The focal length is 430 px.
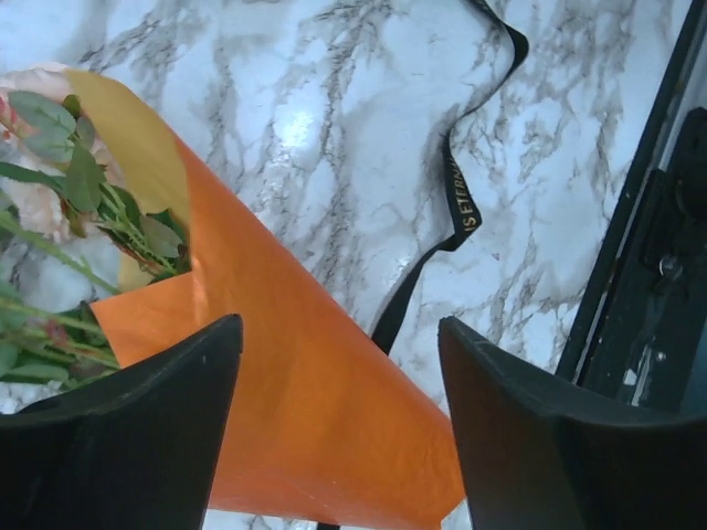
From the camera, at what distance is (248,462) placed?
229mm

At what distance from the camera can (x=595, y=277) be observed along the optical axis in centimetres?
45.2

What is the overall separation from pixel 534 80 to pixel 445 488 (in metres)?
0.399

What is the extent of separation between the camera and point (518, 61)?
1.440 feet

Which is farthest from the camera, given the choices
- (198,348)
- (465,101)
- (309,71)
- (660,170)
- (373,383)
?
(660,170)

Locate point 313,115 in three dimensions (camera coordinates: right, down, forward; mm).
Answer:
(-39, -138, 385)

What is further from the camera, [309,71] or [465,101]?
[465,101]

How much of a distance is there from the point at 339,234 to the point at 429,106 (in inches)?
6.04

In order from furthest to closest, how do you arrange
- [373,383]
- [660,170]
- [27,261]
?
[660,170] > [27,261] > [373,383]

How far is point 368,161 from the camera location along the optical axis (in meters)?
0.396

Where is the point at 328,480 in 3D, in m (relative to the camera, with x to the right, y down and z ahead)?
(-0.017, 0.128, 0.262)

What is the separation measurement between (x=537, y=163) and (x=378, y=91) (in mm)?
179

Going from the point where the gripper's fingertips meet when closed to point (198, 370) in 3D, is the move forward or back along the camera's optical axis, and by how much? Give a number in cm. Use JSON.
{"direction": "back", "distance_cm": 4.1}

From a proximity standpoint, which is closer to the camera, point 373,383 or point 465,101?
point 373,383

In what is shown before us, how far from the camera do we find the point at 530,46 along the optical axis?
444mm

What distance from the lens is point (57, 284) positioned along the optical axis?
0.331 meters

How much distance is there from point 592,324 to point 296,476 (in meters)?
0.353

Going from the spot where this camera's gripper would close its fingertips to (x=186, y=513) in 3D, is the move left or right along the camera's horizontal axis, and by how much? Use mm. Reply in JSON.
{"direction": "left", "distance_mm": 34}

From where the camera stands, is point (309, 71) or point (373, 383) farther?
point (309, 71)

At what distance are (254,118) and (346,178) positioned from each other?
0.094 metres

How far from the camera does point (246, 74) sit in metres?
0.373

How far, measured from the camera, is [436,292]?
1.334ft

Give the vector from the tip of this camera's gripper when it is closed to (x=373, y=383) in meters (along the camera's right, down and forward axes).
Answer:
(0.017, 0.052, 0.122)

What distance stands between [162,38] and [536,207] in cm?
37.6

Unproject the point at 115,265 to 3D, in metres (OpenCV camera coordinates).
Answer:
(-0.191, -0.004, 0.340)

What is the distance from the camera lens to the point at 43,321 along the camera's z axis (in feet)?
0.953

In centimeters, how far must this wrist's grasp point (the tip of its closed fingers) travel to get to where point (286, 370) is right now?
9.4
